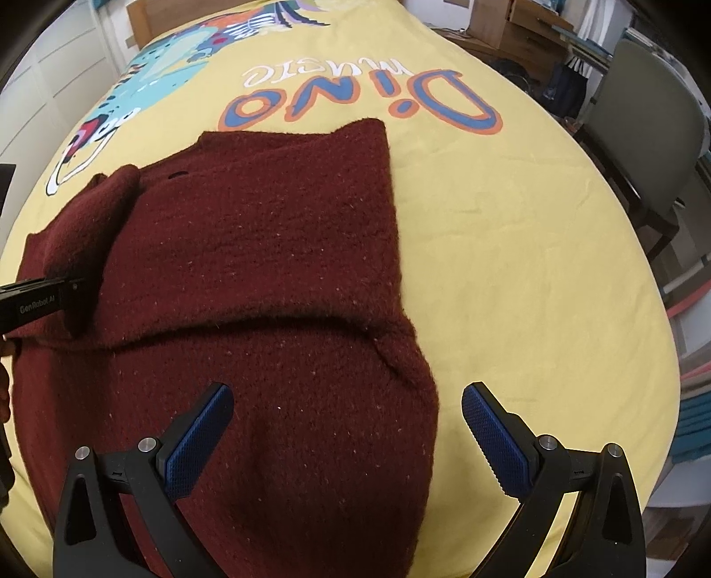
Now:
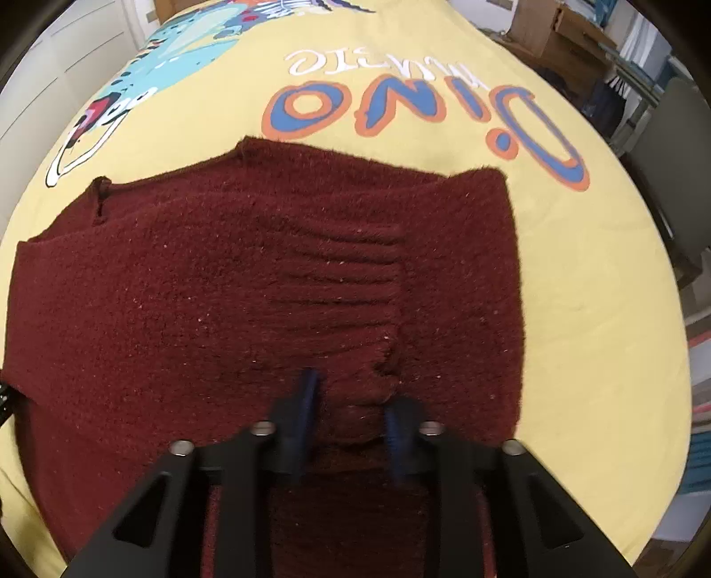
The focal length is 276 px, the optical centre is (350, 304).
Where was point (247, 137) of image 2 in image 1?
[204, 131]
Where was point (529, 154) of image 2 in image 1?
[429, 113]
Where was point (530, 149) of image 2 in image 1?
[433, 109]
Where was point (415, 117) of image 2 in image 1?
[331, 102]
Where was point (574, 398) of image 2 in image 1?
[477, 282]
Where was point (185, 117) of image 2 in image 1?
[163, 127]
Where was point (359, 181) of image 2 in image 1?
[275, 146]
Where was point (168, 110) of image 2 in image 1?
[150, 124]
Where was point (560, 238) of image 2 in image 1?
[452, 164]
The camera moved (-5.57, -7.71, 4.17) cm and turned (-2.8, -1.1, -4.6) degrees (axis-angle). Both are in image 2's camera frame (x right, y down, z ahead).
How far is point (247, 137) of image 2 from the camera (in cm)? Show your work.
Match in image 1: (204, 131)
Lens distortion: too large to triangulate
Estimated depth ≈ 16.5 cm
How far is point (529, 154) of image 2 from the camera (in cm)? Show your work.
Match in image 1: (429, 113)
Lens distortion: too large to triangulate
Estimated depth ≈ 19.0 cm
